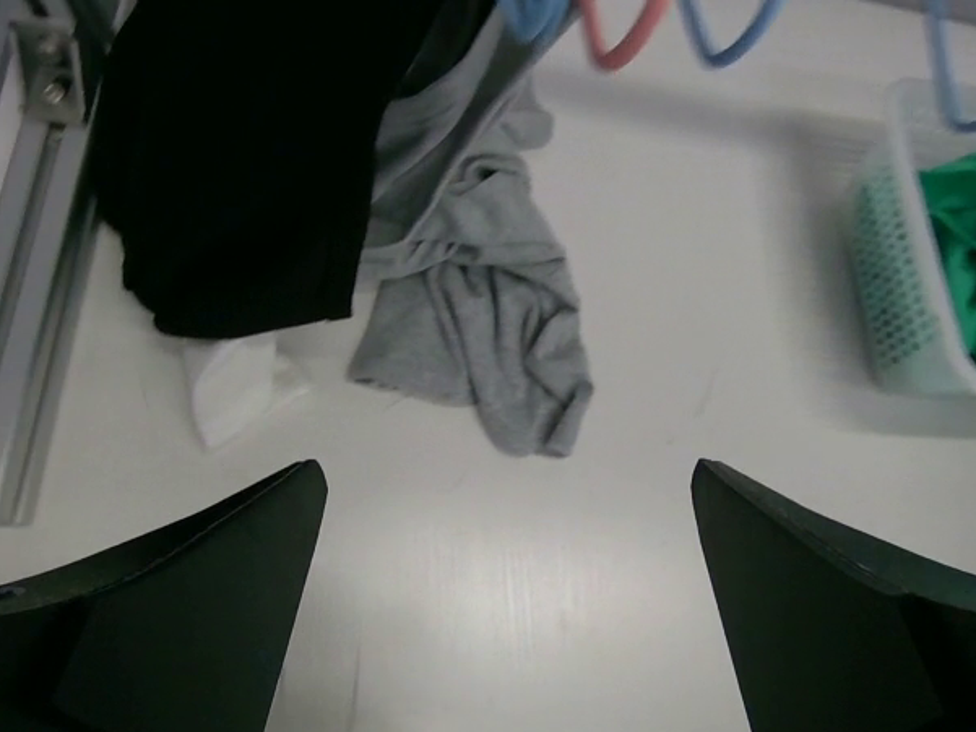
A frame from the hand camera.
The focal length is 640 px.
Relative to the gripper, the hanging black garment near <234, 163> is on the left.
Distance from the claw tips to the crumpled grey garment near <492, 333> is estimated at 28.4 cm.
In camera coordinates, the hanging black garment near <234, 163> has a depth of 28.3 cm.
